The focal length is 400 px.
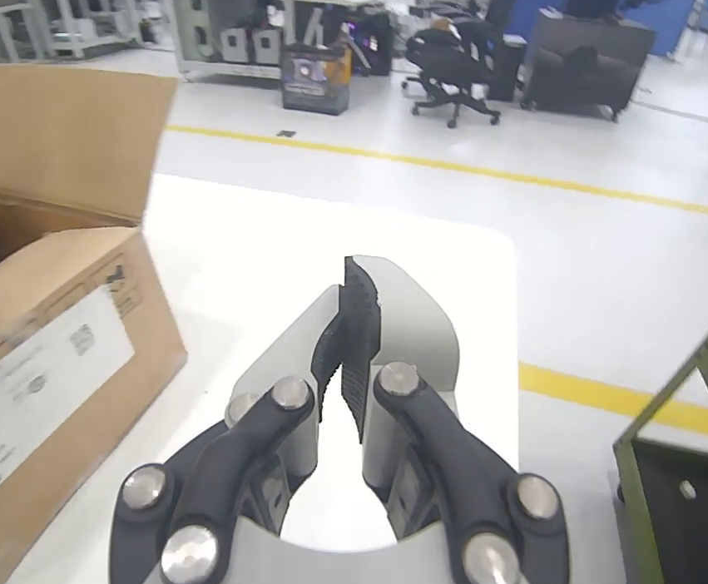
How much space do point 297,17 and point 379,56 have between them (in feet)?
3.218

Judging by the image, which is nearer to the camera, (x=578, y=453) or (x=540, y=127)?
(x=578, y=453)

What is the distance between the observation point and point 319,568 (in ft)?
0.187

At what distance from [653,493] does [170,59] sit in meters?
5.212

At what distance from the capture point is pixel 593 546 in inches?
33.15

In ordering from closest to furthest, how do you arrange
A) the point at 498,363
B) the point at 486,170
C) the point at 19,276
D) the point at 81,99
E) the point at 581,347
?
1. the point at 19,276
2. the point at 81,99
3. the point at 498,363
4. the point at 581,347
5. the point at 486,170

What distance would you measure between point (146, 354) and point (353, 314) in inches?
11.69

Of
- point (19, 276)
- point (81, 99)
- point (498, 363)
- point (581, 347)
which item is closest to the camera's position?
point (19, 276)

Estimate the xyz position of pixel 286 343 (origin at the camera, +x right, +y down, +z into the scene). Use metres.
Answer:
(-0.018, 0.014, 0.103)

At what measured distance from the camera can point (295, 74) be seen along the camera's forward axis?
289.5 centimetres

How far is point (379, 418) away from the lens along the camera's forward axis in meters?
0.087

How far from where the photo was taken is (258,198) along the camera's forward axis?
26.62 inches

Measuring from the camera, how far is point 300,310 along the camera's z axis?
47.5 cm

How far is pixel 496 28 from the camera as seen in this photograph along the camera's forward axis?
2684mm

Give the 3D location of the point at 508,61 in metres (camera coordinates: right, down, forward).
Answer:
(1.146, -1.722, 2.917)

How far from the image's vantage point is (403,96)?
10.717ft

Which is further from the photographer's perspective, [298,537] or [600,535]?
[600,535]

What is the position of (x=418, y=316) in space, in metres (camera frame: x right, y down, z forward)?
(0.016, 0.007, 0.108)

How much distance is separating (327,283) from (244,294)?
105 mm

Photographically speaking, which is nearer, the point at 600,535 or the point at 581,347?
the point at 600,535

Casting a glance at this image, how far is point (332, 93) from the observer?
113.74 inches

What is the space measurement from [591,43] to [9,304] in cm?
362.4

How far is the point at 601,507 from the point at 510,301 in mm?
752
